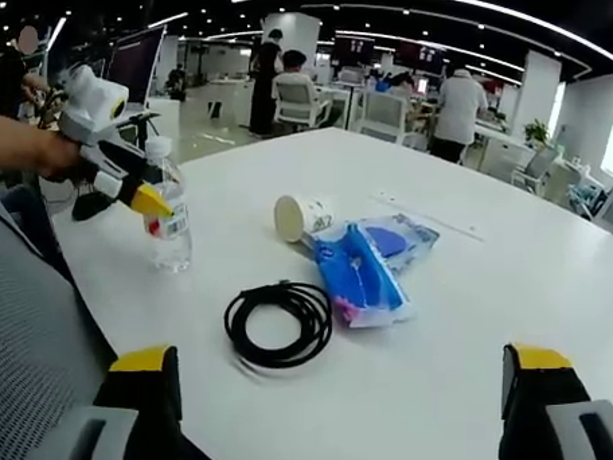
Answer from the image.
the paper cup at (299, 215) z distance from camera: 41.2 cm.
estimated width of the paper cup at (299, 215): 5.6 cm.
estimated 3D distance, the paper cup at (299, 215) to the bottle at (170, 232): 18.5 cm.
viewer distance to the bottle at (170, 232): 29.8 cm.
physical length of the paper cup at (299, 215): 9.1 cm.
